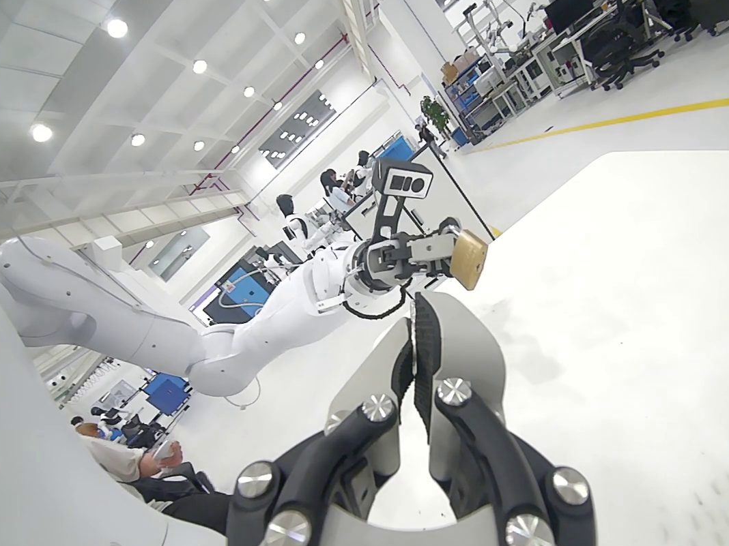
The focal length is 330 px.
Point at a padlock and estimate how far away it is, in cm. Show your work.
Pixel: (467, 257)
Edges: (461, 284), (474, 234)
Size in pixels = sqrt((474 - 461)^2 + (284 - 234)^2) = 52 px
Real size ≈ 5.0 cm
Depth = focal length * real size / size in pixels = 330 * 5.0 / 52 = 31.7 cm
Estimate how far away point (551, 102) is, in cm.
514.1
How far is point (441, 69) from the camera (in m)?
5.192
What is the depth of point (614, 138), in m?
2.532
